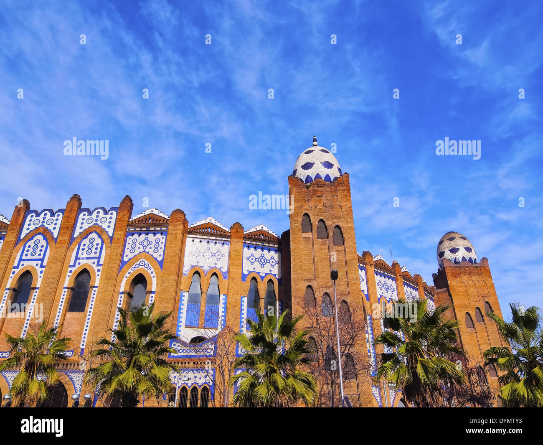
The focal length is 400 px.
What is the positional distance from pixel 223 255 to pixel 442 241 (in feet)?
62.5

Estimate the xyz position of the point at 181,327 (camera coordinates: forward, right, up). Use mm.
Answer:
(19469, -4338, -5096)

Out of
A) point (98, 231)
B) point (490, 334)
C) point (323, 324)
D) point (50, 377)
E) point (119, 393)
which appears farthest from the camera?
point (490, 334)

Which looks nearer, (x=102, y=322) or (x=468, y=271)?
(x=102, y=322)

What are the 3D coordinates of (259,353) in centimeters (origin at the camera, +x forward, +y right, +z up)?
(1241, -38, -405)

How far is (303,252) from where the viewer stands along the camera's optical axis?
21.0 metres

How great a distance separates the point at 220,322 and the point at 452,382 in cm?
1112

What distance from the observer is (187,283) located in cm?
2066

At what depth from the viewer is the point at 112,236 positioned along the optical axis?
2166 cm

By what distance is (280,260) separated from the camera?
74.0 feet

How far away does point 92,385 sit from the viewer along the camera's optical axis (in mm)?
17375

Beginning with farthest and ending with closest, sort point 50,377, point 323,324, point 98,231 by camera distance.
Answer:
point 98,231 → point 323,324 → point 50,377

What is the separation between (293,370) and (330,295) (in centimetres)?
784

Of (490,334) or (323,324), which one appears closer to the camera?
(323,324)

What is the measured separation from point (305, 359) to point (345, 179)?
12.9 m

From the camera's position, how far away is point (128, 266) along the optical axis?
2081 centimetres

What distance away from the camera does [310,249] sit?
2112cm

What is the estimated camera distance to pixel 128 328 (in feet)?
43.2

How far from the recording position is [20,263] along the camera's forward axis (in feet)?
69.9

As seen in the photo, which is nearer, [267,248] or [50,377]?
[50,377]

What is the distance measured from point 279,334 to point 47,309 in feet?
43.5

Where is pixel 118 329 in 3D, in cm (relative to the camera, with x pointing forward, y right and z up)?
(1352, -513, -361)

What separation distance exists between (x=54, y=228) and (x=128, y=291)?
19.7 feet
